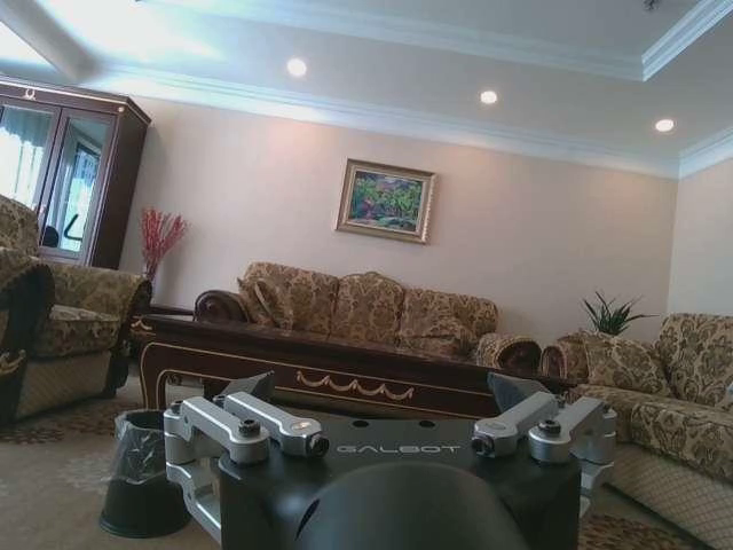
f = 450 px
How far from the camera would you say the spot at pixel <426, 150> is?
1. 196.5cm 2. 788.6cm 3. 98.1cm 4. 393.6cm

4.

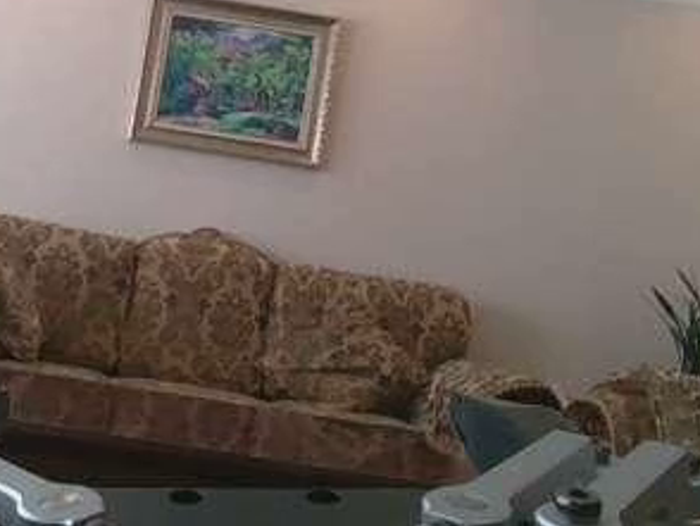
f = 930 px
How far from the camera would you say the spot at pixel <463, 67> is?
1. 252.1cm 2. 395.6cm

2.

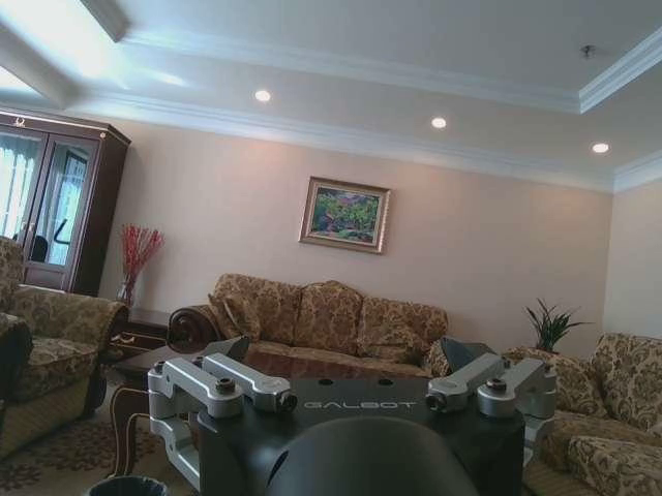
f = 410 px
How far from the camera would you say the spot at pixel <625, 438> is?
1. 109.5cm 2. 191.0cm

2.

